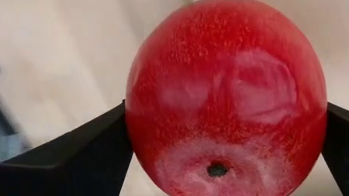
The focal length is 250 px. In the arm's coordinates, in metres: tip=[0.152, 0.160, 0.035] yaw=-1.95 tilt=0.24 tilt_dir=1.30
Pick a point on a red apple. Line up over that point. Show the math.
Red apple: at (226, 99)
Going straight down, the gripper lands at: (228, 107)
Error right in the picture ~ 0.003 m
Error up in the picture ~ 0.022 m
Picture right, in the arm's axes = (cos(yaw), sin(yaw)) = (cos(-1.95), sin(-1.95)) = (-0.370, -0.929)
Picture up, in the arm's axes = (-sin(yaw), cos(yaw)) = (0.929, -0.370)
Move = error right * picture right + error up * picture up = 0.003 * (-0.370, -0.929) + 0.022 * (0.929, -0.370) = (0.019, -0.011) m
New position = tip + move = (0.152, 0.160) + (0.019, -0.011) = (0.171, 0.149) m
Length of the move = sqrt(0.019**2 + (-0.011)**2) = 0.022 m
Lined up before the move (within 0.02 m)? 0.022 >= 0.02, so no
